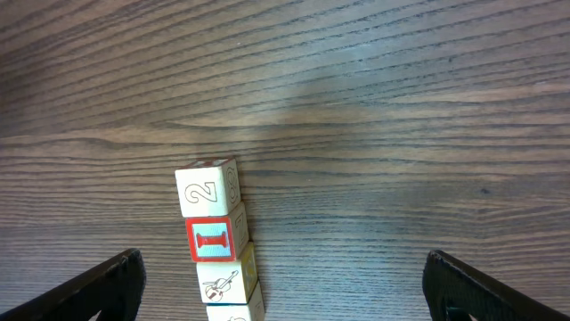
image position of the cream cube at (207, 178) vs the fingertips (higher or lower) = higher
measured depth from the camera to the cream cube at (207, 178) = 17.2 cm
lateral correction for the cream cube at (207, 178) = left by 4.5 cm
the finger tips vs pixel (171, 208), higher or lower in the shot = lower
